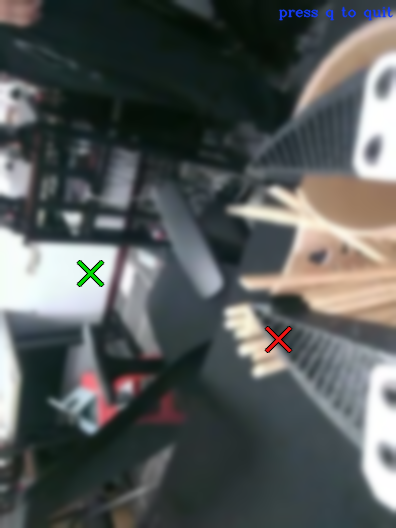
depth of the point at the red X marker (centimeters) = 11
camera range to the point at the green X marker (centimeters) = 192
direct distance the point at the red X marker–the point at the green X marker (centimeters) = 189
